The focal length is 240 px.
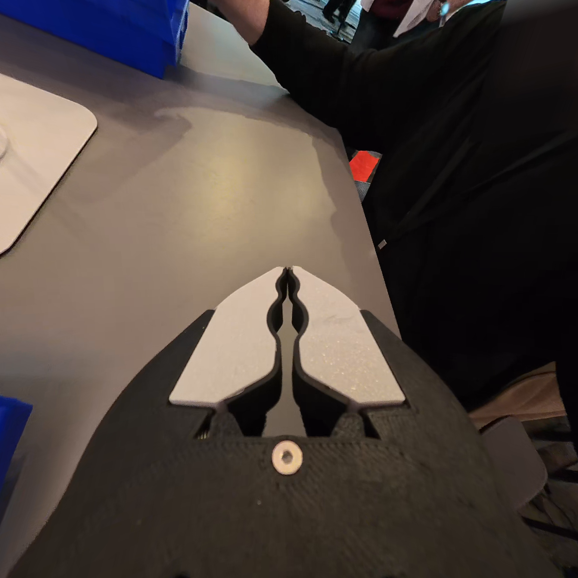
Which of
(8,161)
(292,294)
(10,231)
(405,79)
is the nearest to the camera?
(292,294)

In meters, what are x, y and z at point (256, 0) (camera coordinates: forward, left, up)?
(0.368, 0.050, 0.437)

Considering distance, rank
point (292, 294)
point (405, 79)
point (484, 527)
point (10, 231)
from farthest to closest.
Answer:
point (405, 79)
point (10, 231)
point (292, 294)
point (484, 527)

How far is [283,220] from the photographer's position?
0.340 m

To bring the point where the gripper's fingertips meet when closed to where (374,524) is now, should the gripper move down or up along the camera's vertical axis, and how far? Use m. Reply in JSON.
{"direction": "down", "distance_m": 0.050}

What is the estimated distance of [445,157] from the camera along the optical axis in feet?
1.062

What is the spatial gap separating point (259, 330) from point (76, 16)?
486 millimetres

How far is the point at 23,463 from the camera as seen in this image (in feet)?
0.490

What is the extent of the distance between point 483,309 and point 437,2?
109.6 cm

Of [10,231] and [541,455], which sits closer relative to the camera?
[10,231]

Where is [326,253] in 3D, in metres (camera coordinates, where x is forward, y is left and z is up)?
(0.346, -0.053, 0.051)

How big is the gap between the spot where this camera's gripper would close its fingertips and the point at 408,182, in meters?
0.319

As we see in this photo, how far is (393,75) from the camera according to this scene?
411 mm

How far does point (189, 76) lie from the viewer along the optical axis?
401 mm

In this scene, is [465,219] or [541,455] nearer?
[465,219]

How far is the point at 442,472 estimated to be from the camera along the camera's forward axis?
50 mm

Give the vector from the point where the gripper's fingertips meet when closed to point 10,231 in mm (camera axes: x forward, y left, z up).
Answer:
(55, 227, 36)

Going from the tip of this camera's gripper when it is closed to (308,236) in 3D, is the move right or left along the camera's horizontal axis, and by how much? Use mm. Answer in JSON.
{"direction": "right", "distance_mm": 28}

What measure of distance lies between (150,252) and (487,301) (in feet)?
1.243

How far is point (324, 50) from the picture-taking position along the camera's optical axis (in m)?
0.431

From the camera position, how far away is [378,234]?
1.328 feet

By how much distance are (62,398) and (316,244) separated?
30.0 cm

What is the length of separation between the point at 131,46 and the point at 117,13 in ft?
0.105

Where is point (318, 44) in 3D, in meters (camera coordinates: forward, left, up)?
(0.424, -0.051, 0.429)

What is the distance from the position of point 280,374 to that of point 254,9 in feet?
1.798

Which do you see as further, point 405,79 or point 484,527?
point 405,79

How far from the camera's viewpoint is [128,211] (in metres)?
0.251
